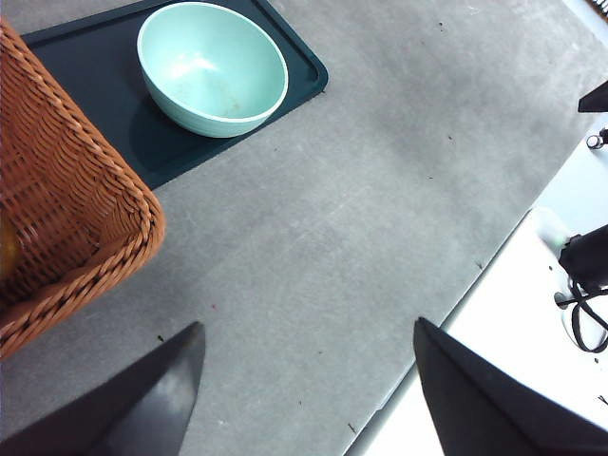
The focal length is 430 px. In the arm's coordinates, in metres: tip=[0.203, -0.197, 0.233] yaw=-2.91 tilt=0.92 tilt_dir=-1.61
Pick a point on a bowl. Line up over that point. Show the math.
Bowl: at (214, 70)
Going straight down, the gripper lands at: (210, 415)
Gap right in the picture ≈ -0.033 m
Gap up in the picture ≈ 0.295 m
Picture right, in the arm's axes = (cos(yaw), sin(yaw)) = (cos(-2.91), sin(-2.91)) = (-0.973, -0.230)
Picture up, in the arm's axes = (-sin(yaw), cos(yaw)) = (0.230, -0.973)
Move = gap right · picture right + gap up · picture up = -0.033 · (-0.973, -0.230) + 0.295 · (0.230, -0.973) = (0.100, -0.279) m
Goal = tip + move = (0.203, -0.197) + (0.100, -0.279) = (0.303, -0.476) m
Distance to move = √(0.100² + (-0.279)²) = 0.296 m
Lined up before the move (within 0.02 m)? 0.296 ≥ 0.02, so no
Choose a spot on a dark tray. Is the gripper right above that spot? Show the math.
Dark tray: at (89, 52)
Going straight down, the gripper lands at: (210, 415)
Gap right in the picture ≈ -0.137 m
Gap up in the picture ≈ 0.280 m
Picture right, in the arm's axes = (cos(yaw), sin(yaw)) = (cos(-2.91), sin(-2.91)) = (-0.973, -0.230)
Picture up, in the arm's axes = (-sin(yaw), cos(yaw)) = (0.230, -0.973)
Move = gap right · picture right + gap up · picture up = -0.137 · (-0.973, -0.230) + 0.280 · (0.230, -0.973) = (0.198, -0.241) m
Goal = tip + move = (0.203, -0.197) + (0.198, -0.241) = (0.401, -0.438) m
Distance to move = √(0.198² + (-0.241)²) = 0.312 m
Lined up (within 0.02 m)? 0.312 ≥ 0.02, so no
